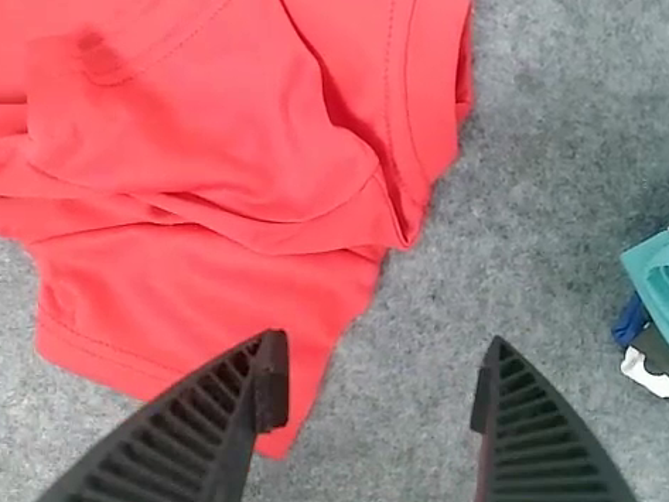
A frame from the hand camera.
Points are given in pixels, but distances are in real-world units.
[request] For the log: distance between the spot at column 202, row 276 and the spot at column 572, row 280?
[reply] 14.9 cm
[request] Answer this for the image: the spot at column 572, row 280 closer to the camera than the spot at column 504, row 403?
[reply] Nope
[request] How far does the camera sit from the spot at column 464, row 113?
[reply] 24.6 cm
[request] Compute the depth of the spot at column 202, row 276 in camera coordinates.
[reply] 24.5 cm
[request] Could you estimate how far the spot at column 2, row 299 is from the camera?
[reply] 24.7 cm
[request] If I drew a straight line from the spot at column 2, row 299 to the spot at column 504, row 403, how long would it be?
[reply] 21.0 cm
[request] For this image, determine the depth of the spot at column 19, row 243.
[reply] 24.4 cm
